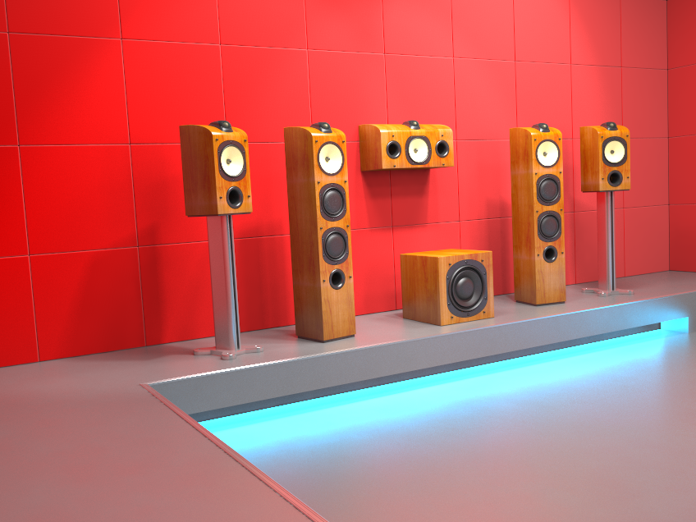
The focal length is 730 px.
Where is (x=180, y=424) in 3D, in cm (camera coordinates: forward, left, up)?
(229, 53, -52)

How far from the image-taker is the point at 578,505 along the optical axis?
2147 mm

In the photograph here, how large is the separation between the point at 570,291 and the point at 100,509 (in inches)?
146

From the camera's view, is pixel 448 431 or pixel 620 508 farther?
pixel 448 431

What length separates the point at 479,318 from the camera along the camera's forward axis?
3.88 m

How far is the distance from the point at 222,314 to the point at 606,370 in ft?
6.35

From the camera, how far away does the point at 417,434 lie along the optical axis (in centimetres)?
285

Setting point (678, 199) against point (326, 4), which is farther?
point (678, 199)

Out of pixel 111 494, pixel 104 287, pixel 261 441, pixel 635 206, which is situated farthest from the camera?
pixel 635 206

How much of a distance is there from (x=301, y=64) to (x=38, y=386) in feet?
7.03

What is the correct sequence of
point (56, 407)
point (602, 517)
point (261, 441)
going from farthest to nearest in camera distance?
point (261, 441) > point (56, 407) > point (602, 517)

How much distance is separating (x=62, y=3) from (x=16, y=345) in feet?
5.22

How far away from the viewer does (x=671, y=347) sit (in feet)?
13.5

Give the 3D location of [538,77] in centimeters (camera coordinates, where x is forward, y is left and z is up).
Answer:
(483, -125, 121)

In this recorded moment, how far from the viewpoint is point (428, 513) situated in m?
2.14

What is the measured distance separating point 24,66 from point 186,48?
776 millimetres

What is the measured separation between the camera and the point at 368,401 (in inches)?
131

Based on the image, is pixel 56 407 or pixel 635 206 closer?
pixel 56 407

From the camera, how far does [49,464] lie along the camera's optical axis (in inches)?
77.9

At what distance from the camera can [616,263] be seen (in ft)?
17.4

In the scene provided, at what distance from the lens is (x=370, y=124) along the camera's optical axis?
4072 mm

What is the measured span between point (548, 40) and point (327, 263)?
2.47m

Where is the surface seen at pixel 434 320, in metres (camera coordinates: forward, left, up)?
(3.80, -0.45, -0.31)
